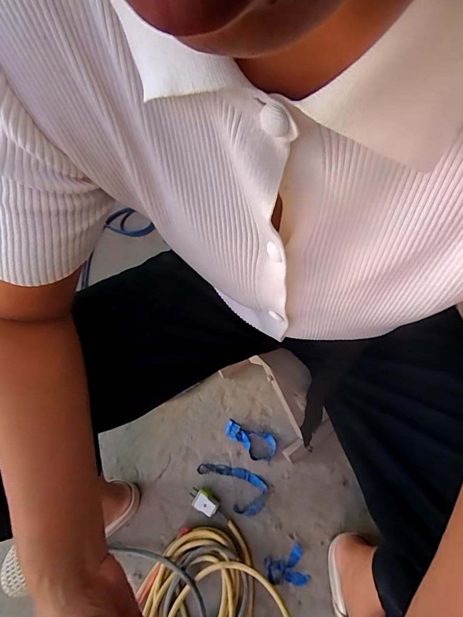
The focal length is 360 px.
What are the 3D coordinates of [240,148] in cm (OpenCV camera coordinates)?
(0.5, -8.2, 18.6)

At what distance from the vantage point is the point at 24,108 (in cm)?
18.5

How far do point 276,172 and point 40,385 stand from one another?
24.8cm

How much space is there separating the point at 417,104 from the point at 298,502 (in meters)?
0.718

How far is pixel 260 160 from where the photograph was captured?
0.187 metres

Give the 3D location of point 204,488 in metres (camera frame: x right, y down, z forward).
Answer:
(-0.052, 0.352, 0.709)

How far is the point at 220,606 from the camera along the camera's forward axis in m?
0.579

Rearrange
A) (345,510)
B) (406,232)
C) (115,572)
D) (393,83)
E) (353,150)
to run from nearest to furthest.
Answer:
(393,83) → (353,150) → (406,232) → (115,572) → (345,510)

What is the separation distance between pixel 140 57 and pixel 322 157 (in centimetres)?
9.7

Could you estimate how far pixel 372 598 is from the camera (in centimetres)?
51.2

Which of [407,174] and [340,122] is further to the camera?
[407,174]

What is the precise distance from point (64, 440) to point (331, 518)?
577mm

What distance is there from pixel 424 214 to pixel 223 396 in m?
0.697

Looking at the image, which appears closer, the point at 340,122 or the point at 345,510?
the point at 340,122

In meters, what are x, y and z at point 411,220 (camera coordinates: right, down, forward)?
(0.097, -0.048, 0.196)

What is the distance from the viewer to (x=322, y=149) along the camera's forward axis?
7.16 inches

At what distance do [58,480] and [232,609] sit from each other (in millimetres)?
478

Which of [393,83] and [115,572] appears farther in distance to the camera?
[115,572]

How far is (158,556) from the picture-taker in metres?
0.636

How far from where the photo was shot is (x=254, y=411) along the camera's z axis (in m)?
0.809

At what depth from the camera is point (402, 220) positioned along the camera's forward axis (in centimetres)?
19.9

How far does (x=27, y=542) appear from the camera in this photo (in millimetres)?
244

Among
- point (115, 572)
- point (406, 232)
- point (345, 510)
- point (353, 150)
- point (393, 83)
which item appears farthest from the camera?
point (345, 510)
